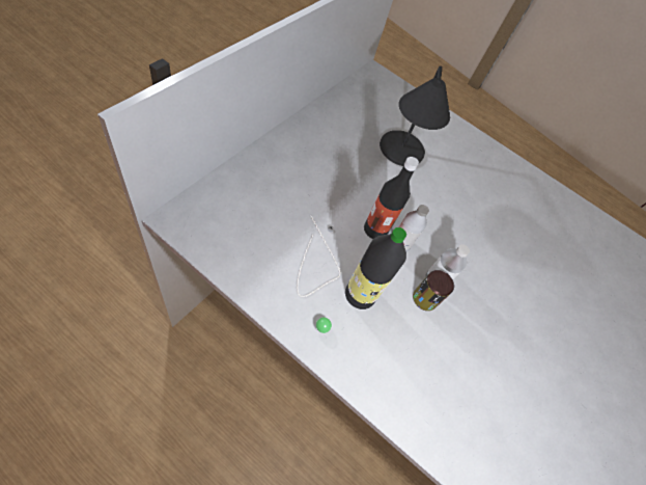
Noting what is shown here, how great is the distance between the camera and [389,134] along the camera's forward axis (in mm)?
1459

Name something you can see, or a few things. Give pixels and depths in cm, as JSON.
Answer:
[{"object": "bottle", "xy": [376, 269], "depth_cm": 93.2}, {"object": "can", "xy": [433, 290], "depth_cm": 105.7}]

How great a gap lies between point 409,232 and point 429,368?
1.176ft

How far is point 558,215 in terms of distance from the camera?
4.710ft

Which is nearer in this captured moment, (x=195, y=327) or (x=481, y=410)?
(x=481, y=410)

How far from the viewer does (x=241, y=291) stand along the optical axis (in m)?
1.074

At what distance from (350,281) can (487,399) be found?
0.450 meters

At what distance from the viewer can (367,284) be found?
995 mm

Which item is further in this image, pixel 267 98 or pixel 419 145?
pixel 419 145

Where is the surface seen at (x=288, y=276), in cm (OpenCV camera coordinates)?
(-9.2, 9.2, 112.1)

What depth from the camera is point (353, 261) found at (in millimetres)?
1185

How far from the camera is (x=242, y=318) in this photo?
188.2 cm

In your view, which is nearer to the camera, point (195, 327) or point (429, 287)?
point (429, 287)

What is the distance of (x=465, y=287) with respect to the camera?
1.211 metres

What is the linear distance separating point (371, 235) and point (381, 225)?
2.33 inches

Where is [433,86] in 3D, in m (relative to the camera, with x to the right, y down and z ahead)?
(0.284, -0.397, 1.071)

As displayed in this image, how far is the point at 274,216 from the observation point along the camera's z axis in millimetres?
1213

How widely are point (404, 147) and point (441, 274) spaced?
540 millimetres
